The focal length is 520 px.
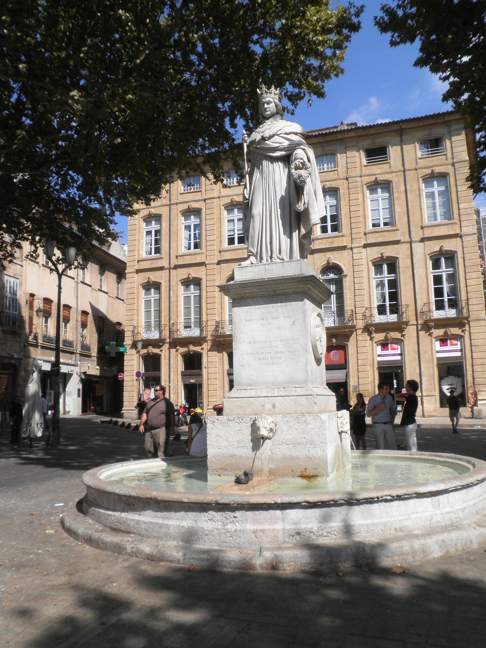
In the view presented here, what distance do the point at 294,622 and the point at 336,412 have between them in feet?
11.2

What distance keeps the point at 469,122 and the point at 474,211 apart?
19444 mm

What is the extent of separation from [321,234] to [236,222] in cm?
536

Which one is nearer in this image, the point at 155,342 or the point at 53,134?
the point at 53,134

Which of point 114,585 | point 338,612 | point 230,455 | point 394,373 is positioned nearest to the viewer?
point 338,612

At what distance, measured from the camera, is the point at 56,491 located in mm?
8275

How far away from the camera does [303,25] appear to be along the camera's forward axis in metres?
11.3

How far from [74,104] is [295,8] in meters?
5.21

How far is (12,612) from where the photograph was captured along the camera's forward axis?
3.44 meters

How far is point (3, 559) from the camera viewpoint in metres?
4.63

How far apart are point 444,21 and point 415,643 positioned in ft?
33.4

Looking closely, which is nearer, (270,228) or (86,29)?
(270,228)

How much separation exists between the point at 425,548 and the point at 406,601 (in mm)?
867

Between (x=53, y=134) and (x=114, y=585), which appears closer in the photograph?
(x=114, y=585)

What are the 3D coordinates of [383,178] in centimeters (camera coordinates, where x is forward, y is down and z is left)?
(2984, -837, -806)

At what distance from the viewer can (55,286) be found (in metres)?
33.8

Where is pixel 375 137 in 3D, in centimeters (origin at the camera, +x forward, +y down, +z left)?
(3026, -1085, -771)

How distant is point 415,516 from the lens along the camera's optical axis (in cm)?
441

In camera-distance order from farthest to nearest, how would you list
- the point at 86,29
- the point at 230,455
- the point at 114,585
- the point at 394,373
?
the point at 394,373 → the point at 86,29 → the point at 230,455 → the point at 114,585

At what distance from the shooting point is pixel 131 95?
1061 centimetres

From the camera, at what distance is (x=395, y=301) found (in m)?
29.0

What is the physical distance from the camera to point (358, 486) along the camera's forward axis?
518 centimetres

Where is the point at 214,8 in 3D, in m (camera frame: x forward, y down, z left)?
(10.49, -6.33, 0.56)
